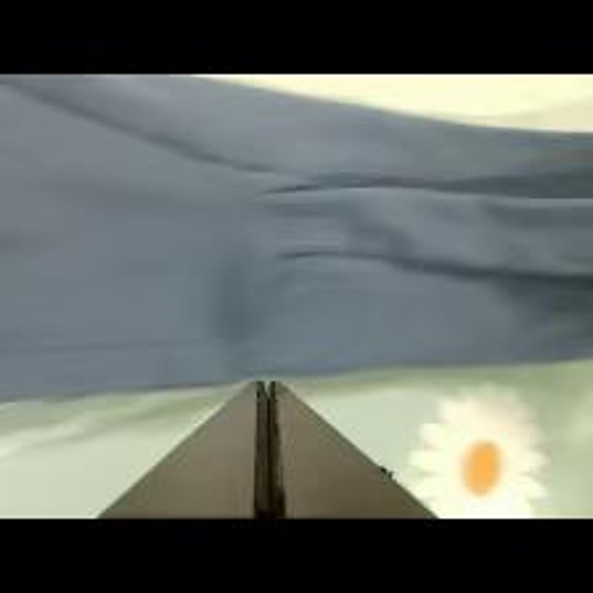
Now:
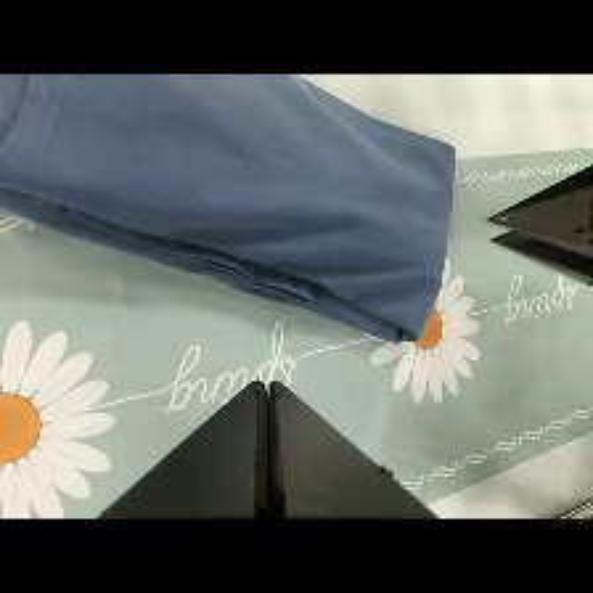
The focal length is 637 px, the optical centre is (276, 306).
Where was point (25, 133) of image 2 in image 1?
[43, 329]
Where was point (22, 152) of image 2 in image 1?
[41, 352]
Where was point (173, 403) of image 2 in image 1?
out of view
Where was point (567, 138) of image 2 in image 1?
out of view
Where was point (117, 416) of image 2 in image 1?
out of view
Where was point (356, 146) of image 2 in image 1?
[421, 274]
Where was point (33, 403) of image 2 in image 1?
out of view
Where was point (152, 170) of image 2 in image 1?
[190, 347]
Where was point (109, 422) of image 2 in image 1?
out of view
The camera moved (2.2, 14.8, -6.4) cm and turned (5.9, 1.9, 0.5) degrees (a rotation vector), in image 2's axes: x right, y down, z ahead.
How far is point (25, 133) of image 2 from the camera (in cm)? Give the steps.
In image 1: (43, 329)
Lens distortion: small
Corrected for the turn = (43, 329) rotated by (-5.9, -1.9, -0.5) degrees = (17, 398)
Disparity in y = 398 - 133 = 265 px
Pixels from centre = 398 - 306 = 92 px
Depth = (focal length * move down - pixels from centre * move ahead) / disparity = (637 * 14.8 - 92 * (-6.4)) / 265 = (9427.6 - (-588.8)) / 265 = 10016.4 / 265 = 37.8 cm
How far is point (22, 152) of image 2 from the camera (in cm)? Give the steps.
In image 1: (41, 352)
Lens distortion: small
Corrected for the turn = (41, 352) rotated by (-5.9, -1.9, -0.5) degrees = (14, 422)
Disparity in y = 422 - 152 = 270 px
Pixels from centre = 422 - 306 = 116 px
Depth = (focal length * move down - pixels from centre * move ahead) / disparity = (637 * 14.8 - 116 * (-6.4)) / 270 = (9427.6 - (-742.4)) / 270 = 10170 / 270 = 37.7 cm
